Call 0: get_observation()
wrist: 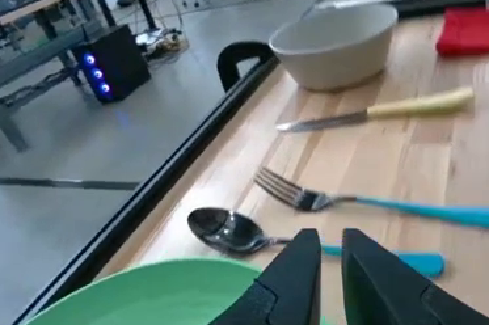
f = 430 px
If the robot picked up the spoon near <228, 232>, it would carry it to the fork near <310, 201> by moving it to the right in the frame.
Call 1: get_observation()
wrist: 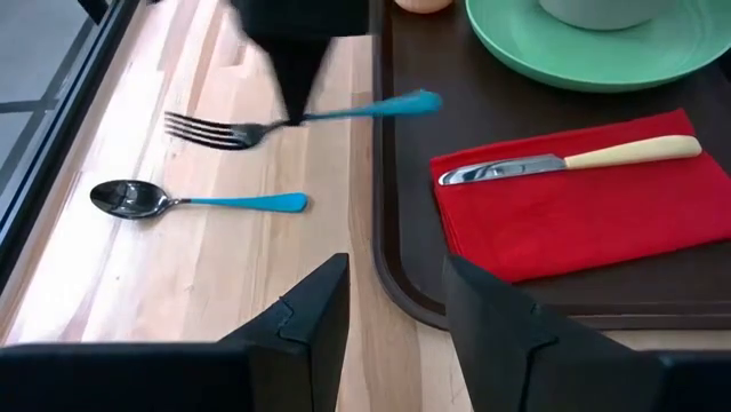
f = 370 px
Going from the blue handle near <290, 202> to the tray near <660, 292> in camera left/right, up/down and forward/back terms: 0.280 meters to the right, 0.066 meters down and 0.071 meters back.
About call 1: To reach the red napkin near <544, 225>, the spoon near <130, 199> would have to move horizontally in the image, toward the right.
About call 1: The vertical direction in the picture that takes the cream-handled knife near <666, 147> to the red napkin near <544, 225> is down.
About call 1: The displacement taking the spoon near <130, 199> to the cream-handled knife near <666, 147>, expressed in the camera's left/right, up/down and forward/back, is 0.465 meters to the right, 0.042 meters up and 0.036 meters back.
